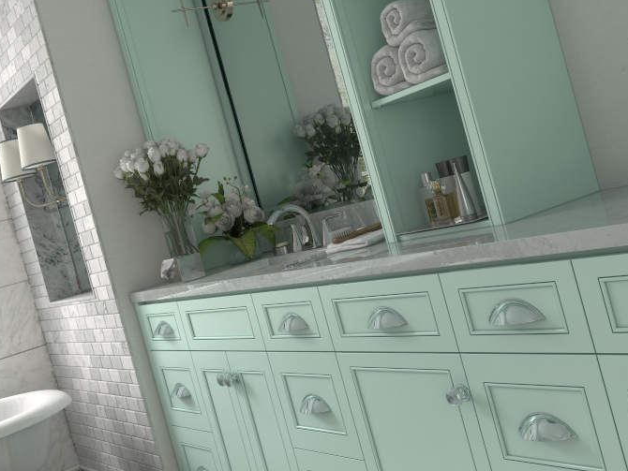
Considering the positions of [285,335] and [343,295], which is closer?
[343,295]

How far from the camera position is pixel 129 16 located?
3859mm

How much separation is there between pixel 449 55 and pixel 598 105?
512 millimetres

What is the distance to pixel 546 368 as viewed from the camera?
195cm

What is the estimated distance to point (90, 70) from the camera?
3.78m

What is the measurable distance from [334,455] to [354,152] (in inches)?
49.4

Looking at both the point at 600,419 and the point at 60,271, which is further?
the point at 60,271

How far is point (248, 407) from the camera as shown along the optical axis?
10.3 ft

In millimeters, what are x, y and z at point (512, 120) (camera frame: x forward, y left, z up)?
(2379, -558, 326)

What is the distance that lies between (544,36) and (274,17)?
1442 millimetres

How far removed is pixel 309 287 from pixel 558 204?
78 cm

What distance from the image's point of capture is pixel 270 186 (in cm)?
395

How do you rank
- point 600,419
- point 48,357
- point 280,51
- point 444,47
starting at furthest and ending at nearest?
1. point 48,357
2. point 280,51
3. point 444,47
4. point 600,419

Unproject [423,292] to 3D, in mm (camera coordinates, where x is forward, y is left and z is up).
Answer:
(2215, -286, -150)

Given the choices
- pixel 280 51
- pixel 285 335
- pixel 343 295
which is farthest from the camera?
pixel 280 51

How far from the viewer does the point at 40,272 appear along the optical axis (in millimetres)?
4504

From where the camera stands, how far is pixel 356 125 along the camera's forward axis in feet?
8.83

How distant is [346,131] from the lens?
3.42 m

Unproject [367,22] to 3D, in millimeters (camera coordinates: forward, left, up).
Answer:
(2714, -175, 696)

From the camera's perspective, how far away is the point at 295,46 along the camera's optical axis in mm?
3538

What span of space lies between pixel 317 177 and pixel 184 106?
810 mm

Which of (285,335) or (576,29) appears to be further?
(285,335)

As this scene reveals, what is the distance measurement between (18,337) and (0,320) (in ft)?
0.46
